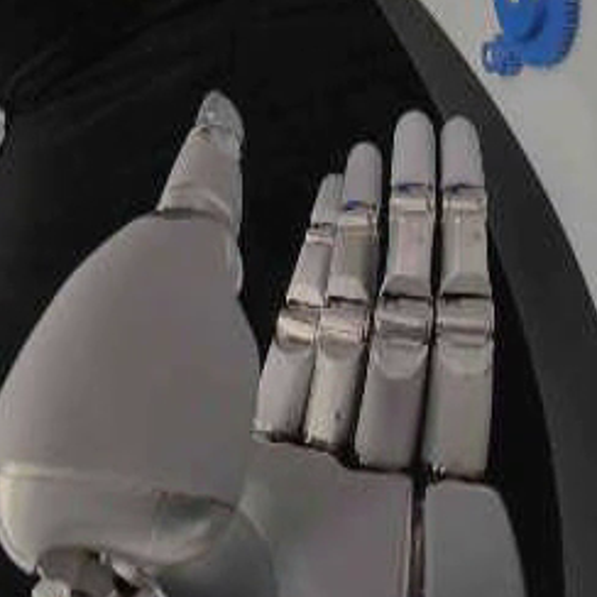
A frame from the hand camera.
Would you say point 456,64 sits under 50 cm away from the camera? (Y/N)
Y.
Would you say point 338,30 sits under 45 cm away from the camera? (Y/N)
N.
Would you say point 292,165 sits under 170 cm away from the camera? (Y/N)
Y.
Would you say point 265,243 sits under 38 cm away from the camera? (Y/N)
N.
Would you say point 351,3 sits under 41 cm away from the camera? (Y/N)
N.
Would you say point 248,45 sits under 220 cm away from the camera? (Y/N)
Y.
